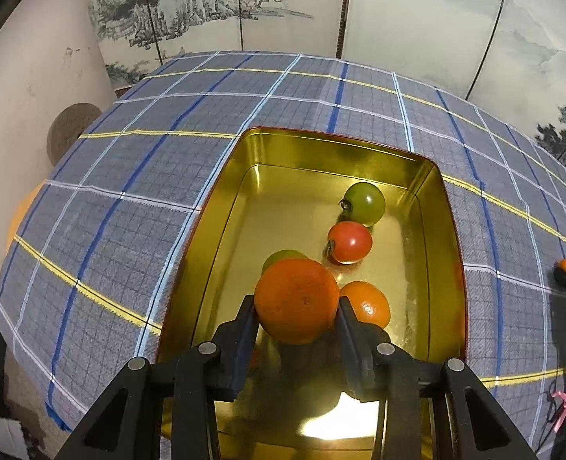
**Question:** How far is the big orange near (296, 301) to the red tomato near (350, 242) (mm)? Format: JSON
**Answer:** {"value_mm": 84}

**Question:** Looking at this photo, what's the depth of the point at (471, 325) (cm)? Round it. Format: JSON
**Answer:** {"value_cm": 15}

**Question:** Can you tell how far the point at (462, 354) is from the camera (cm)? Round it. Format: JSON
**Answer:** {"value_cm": 10}

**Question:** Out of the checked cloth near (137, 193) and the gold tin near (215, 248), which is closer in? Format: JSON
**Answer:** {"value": "gold tin"}

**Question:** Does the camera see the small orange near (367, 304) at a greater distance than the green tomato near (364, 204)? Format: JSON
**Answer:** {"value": false}

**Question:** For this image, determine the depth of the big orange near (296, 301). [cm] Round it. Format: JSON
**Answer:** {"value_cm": 10}

